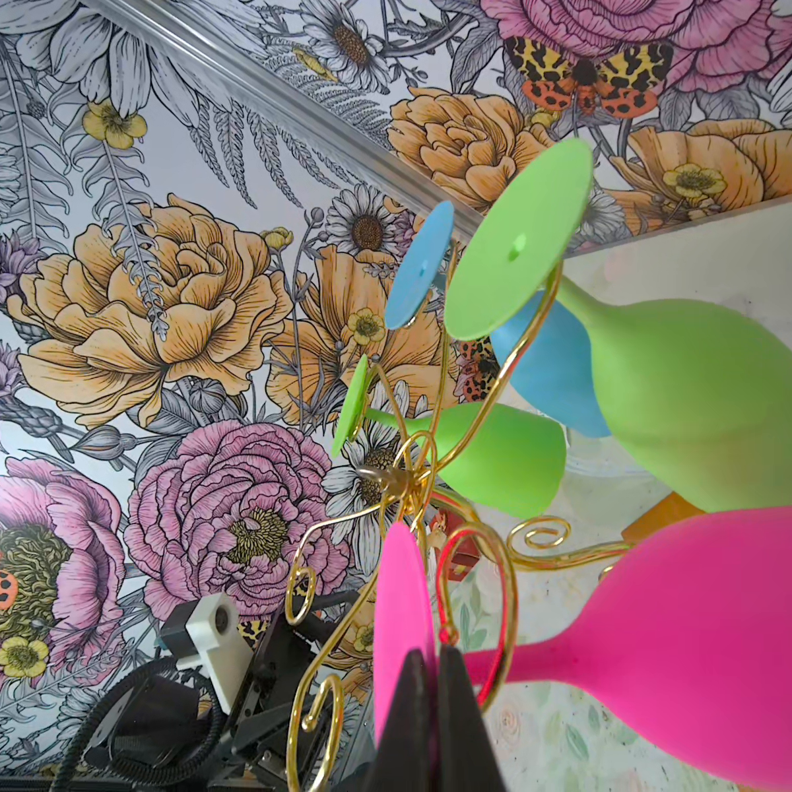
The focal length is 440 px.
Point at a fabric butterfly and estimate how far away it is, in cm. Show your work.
Pixel: (619, 84)
Endpoints: (525, 76), (663, 81)
Span in the image = √((663 - 525)² + (81 - 76)²) = 138 px
Real span ≈ 13.1 cm
Distance from the camera = focal length · real span / span in the image = 440 · 13.1 / 138 = 41.8 cm
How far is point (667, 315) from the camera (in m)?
0.18
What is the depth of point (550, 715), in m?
0.48
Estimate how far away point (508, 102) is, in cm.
50.0
